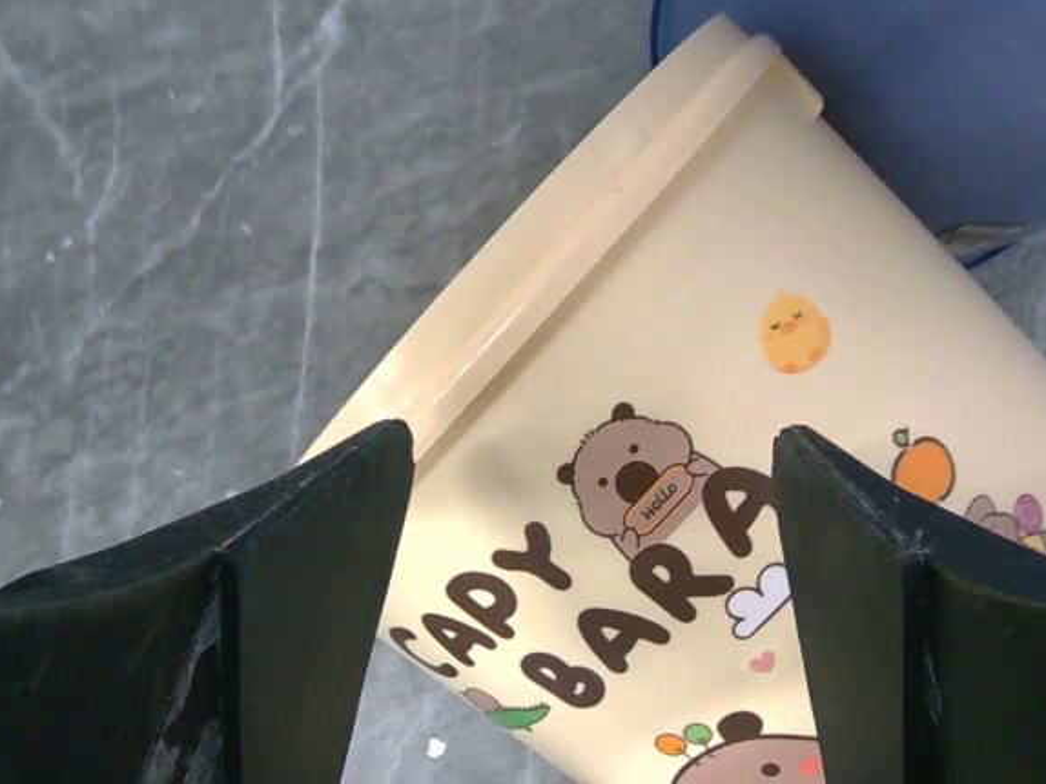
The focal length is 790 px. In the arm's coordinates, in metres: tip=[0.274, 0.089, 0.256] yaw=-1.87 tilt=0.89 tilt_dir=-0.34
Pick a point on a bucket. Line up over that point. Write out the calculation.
Bucket: at (707, 299)
Where the gripper would land: (592, 427)
Error right in the image ≈ 0.027 m
Error up in the image ≈ 0.029 m
Image right, in the arm's axes = (cos(yaw), sin(yaw)) = (cos(-1.87), sin(-1.87)) = (-0.295, -0.956)
Image up, in the arm's axes = (-sin(yaw), cos(yaw)) = (0.956, -0.295)
Move = error right × image right + error up × image up = 0.027 × (-0.295, -0.956) + 0.029 × (0.956, -0.295) = (0.020, -0.034) m
New position = tip + move = (0.274, 0.089) + (0.020, -0.034) = (0.294, 0.055) m
Length of the move = √(0.020² + (-0.034)²) = 0.039 m
Lined up before the move (within 0.02 m)? 0.039 ≥ 0.02, so no
